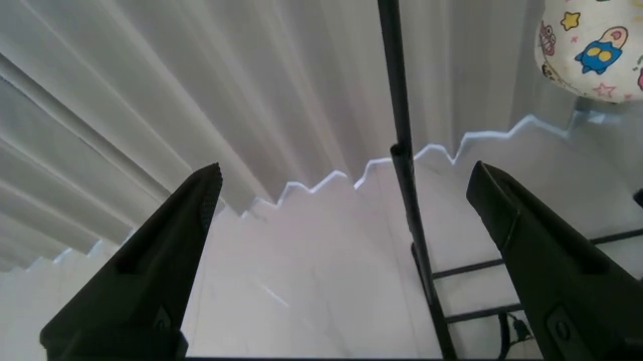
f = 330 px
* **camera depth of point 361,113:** 121.6 centimeters.
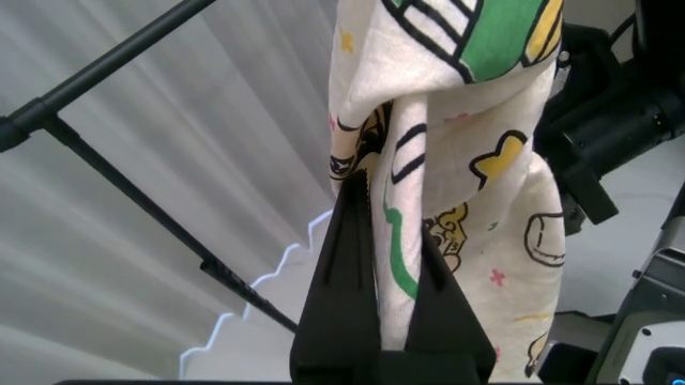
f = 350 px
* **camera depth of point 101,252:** 110.8 centimeters.
